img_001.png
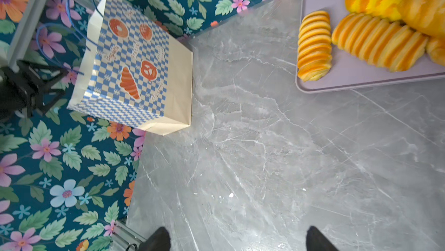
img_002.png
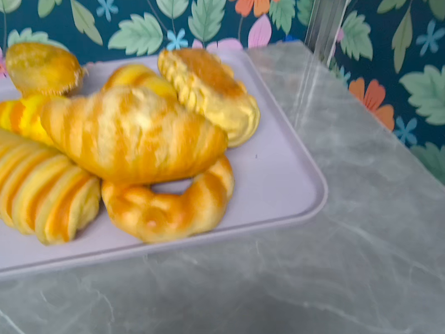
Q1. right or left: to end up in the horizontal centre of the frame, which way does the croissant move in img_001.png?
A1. Left.

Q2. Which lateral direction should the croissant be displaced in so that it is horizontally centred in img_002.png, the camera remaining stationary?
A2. Right.

